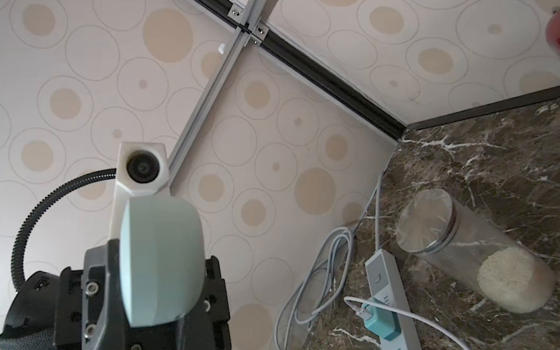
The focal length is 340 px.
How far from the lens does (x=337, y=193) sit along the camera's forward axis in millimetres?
845

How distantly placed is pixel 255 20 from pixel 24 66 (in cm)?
46.6

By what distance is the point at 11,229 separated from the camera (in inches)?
24.58

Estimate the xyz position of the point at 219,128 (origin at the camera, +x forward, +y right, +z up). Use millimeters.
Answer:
(761, -138, 95)

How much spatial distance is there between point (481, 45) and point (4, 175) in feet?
2.843

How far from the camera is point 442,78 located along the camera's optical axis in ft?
2.192

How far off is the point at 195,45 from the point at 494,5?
530mm

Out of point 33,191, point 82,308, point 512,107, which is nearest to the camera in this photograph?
point 82,308

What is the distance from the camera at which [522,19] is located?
0.506m

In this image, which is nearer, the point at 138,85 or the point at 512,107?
the point at 512,107

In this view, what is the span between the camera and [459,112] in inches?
27.82

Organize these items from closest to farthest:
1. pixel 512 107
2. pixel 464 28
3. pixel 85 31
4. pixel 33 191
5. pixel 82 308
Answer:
1. pixel 82 308
2. pixel 464 28
3. pixel 512 107
4. pixel 33 191
5. pixel 85 31

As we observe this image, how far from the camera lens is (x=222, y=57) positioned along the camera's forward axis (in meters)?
0.763

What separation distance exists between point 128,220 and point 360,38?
641 mm

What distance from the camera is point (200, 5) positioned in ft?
2.447

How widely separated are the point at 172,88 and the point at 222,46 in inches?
5.55

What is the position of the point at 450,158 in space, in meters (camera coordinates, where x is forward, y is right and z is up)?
(0.629, 0.290, 0.023)

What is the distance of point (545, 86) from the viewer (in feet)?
1.830

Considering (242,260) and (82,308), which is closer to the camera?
(82,308)

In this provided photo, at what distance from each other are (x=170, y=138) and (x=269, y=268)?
1.165 feet

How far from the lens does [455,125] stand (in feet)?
2.170

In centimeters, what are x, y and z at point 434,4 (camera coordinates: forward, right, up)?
(54.6, 22.2, 23.0)
